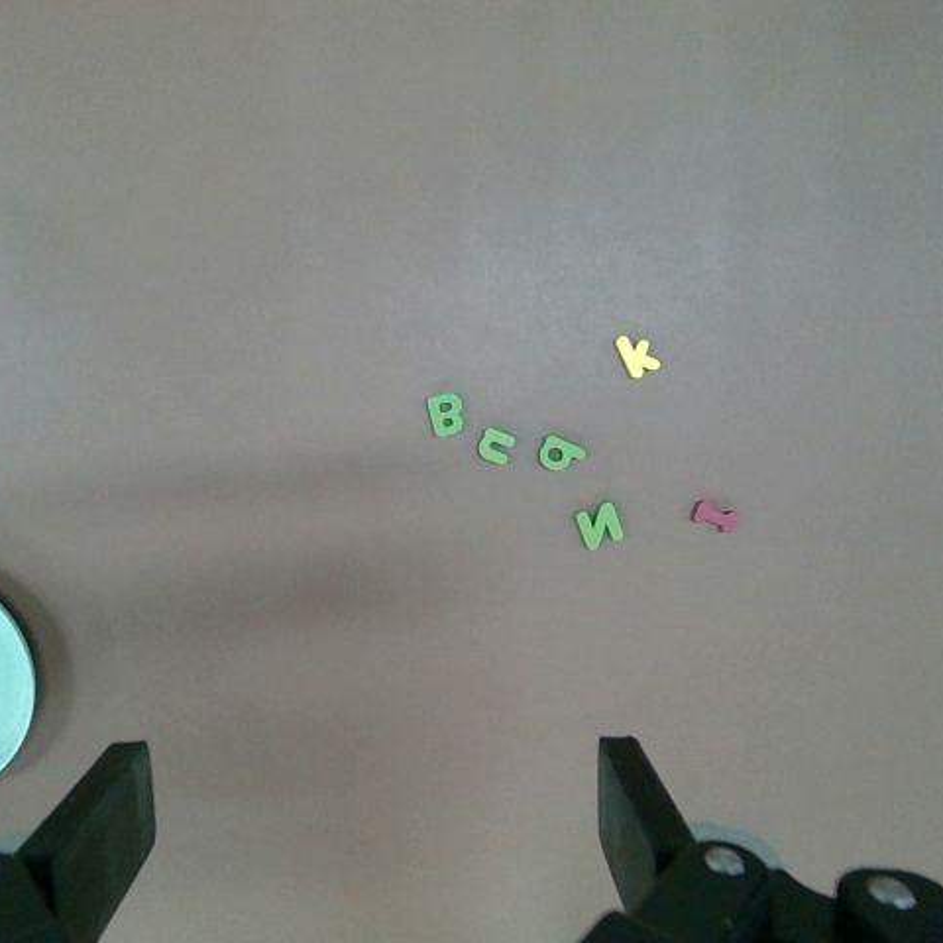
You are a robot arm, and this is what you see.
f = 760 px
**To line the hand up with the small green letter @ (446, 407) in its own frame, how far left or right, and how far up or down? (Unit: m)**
It's 0.031 m right and 0.062 m up.

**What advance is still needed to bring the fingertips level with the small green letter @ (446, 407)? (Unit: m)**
About 0.425 m.

